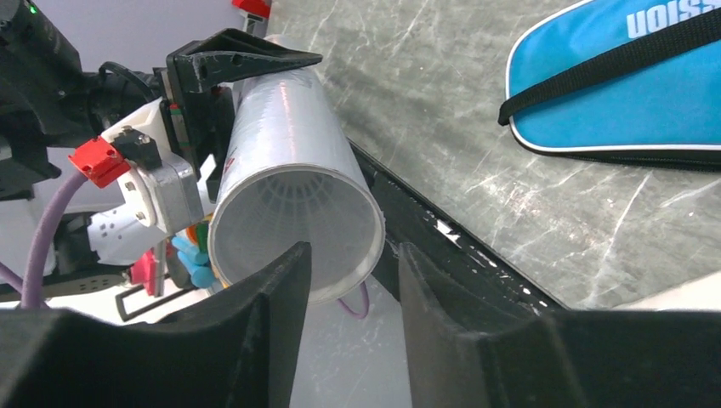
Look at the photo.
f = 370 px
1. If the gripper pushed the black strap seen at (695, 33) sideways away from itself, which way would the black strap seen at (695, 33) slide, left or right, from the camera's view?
right
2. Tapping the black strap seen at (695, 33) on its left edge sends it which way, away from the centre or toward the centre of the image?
away from the centre
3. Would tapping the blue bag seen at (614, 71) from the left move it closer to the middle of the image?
no
